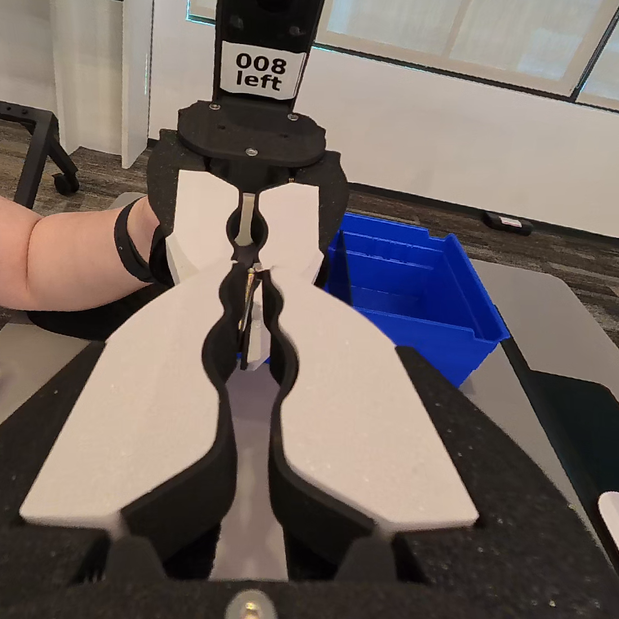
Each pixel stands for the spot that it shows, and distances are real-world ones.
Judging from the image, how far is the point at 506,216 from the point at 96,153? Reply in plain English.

A straight line from the point at 506,216 to the point at 96,153 would be 2.6 metres long.

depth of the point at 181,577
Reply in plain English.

From where the picture was taken, the point at 181,577 is about 0.3 metres away.

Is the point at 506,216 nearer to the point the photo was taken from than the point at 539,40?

no

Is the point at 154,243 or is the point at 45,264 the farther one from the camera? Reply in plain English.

When the point at 154,243 and the point at 45,264 are compared by camera distance, the farther is the point at 45,264.

